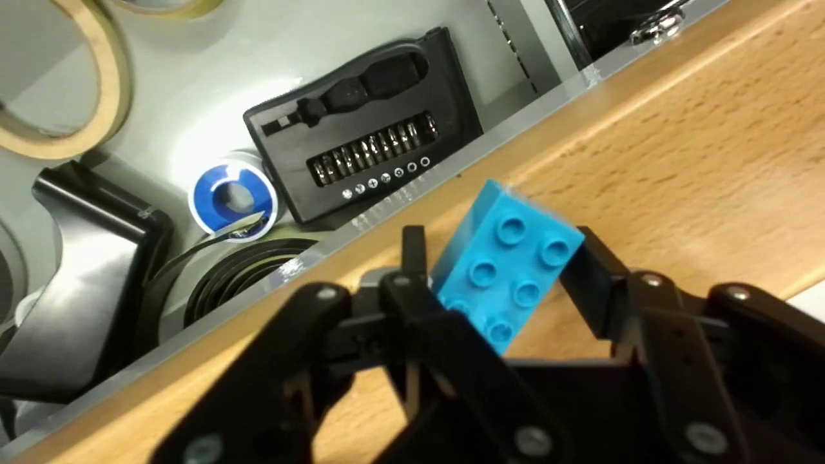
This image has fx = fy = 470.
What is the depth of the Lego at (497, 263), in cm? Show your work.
Physical size ≈ 3.5 cm
Edge pixels: (454, 234), (544, 296)
Size in the image = √((544 - 454)² + (296 - 234)²) = 109 px
Depth = focal length × physical size / size in the image = 470 × 3.5 / 109 = 15.1 cm
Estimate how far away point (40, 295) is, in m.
0.302
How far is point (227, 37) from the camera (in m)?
0.298
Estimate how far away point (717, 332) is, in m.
0.114
